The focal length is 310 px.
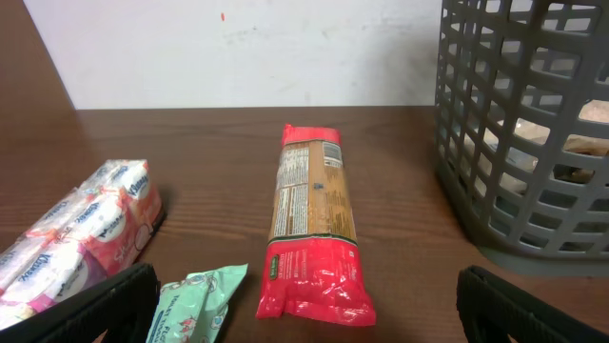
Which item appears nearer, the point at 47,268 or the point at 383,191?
the point at 47,268

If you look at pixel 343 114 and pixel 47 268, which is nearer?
pixel 47 268

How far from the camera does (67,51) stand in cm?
58.2

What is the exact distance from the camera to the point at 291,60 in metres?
0.57

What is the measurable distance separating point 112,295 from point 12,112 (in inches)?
25.83

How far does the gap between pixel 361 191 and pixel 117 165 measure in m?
0.28

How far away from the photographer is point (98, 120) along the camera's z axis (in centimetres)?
60.4

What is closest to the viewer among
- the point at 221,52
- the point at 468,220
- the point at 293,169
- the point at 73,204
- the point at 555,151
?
the point at 555,151

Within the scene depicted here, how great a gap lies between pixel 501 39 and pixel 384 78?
1.254 ft

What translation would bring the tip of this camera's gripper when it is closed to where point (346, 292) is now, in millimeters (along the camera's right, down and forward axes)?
(33, 61, 147)

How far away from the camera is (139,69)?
0.59 metres

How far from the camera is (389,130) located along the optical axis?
52.3cm

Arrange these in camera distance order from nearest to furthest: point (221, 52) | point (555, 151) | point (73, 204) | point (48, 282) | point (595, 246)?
point (555, 151) → point (48, 282) → point (595, 246) → point (73, 204) → point (221, 52)

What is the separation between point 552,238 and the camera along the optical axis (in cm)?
23.6

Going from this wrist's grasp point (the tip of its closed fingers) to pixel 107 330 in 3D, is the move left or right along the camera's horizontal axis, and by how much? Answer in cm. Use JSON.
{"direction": "left", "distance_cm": 4.8}

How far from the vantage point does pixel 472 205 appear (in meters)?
0.29

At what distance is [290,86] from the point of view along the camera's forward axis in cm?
59.9

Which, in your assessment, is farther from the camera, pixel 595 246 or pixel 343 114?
pixel 343 114

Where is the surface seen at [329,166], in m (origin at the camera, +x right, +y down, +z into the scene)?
(0.028, -0.007, 0.384)

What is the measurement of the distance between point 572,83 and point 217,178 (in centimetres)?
37.4

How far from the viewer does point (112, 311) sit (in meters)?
0.08

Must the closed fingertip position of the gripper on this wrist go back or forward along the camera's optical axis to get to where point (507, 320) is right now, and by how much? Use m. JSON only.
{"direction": "back", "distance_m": 0.026}

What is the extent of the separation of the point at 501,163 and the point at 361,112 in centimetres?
37.4

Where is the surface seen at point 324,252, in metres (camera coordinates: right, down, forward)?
(0.015, 0.069, 0.265)

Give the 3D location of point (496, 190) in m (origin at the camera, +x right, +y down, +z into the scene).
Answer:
(0.152, 0.015, 0.246)

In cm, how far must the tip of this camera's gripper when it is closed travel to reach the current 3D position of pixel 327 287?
16.0

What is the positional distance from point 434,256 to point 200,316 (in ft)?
0.71
